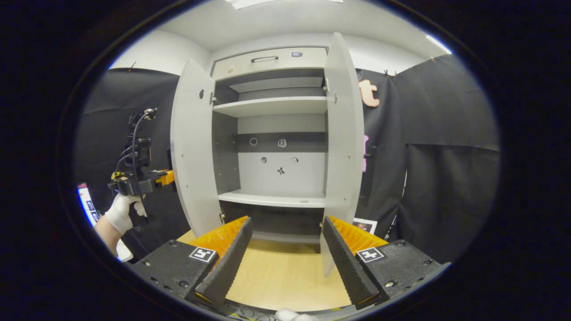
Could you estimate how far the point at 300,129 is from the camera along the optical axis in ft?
2.772

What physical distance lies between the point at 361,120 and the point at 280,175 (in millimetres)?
742

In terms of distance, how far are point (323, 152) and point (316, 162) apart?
0.080 meters

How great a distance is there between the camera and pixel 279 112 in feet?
2.406

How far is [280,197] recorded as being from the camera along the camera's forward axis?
0.699 meters

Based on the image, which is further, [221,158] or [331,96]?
[221,158]

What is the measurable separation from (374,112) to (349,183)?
3.300 ft

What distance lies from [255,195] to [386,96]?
52.71 inches

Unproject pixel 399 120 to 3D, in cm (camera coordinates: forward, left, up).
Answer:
(87.5, -96.2, 42.2)

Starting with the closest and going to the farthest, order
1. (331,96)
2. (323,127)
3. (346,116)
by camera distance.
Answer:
(346,116)
(331,96)
(323,127)

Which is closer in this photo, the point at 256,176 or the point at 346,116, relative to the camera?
the point at 346,116

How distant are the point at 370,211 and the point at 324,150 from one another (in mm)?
743

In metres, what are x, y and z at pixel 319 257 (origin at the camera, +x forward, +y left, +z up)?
(0.605, -0.182, -0.583)

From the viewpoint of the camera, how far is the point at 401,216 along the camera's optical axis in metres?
0.882

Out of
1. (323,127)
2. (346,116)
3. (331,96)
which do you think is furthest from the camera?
(323,127)

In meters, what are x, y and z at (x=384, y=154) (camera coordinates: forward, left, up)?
(0.935, -0.773, 0.080)

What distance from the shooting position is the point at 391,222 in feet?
3.209

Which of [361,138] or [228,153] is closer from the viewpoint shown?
[361,138]

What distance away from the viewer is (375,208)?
0.988 m

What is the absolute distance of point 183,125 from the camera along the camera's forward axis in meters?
0.355

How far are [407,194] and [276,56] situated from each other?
1398 millimetres

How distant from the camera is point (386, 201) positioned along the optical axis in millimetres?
966

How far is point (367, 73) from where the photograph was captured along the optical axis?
34.03 inches
